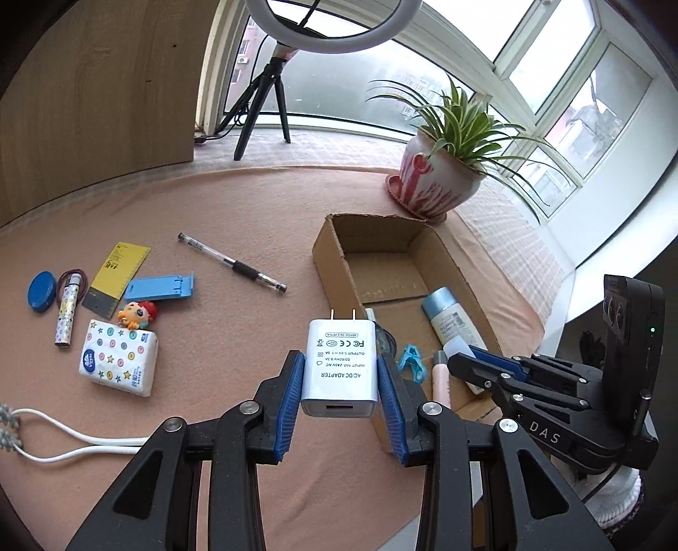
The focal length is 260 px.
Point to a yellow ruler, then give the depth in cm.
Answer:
(118,275), 20.8 cm

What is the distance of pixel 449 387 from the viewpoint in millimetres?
261

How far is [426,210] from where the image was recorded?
46.6cm

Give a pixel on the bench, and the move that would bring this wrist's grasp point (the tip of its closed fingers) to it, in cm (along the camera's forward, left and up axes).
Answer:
[237, 203], offset (19.9, 14.3, 15.3)

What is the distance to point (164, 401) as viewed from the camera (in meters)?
0.174

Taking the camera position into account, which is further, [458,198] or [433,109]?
[458,198]

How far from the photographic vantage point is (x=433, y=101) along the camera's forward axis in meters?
0.682

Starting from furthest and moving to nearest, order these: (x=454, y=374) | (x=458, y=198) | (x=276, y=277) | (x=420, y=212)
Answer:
1. (x=420, y=212)
2. (x=458, y=198)
3. (x=276, y=277)
4. (x=454, y=374)

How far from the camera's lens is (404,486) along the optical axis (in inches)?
8.04

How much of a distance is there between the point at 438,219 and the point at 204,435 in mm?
533

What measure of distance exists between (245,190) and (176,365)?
0.265 m

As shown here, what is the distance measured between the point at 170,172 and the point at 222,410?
0.358m

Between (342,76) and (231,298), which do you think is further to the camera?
(342,76)

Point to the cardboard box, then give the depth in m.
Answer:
(335,262), 0.266 m

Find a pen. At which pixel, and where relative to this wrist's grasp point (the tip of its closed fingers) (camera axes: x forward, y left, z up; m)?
(232,264), offset (0.139, 0.119, 0.062)

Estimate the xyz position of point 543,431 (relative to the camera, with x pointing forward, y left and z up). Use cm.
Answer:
(8.3, -9.9, -6.9)

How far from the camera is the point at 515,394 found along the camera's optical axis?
0.373 ft

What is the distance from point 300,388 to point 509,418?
11.0cm

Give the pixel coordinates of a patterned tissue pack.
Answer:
(120,363)

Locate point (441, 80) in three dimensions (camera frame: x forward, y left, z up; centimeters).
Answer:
(60.5, -33.0, 68.6)

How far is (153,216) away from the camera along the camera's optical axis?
0.866 ft

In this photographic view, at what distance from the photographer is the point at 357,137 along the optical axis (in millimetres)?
632
